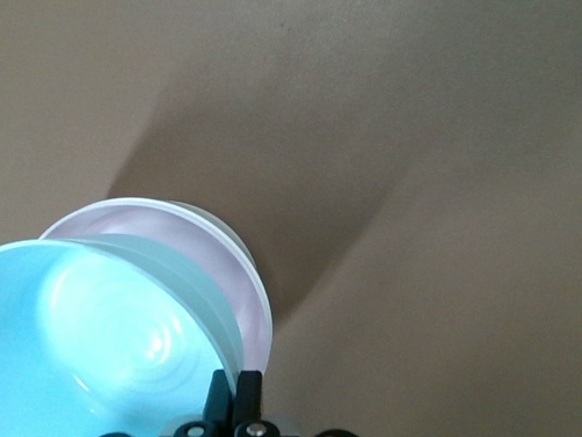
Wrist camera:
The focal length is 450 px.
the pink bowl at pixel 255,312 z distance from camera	22.8 centimeters.
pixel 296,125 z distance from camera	22.0 centimeters.
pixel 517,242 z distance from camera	22.6 centimeters.
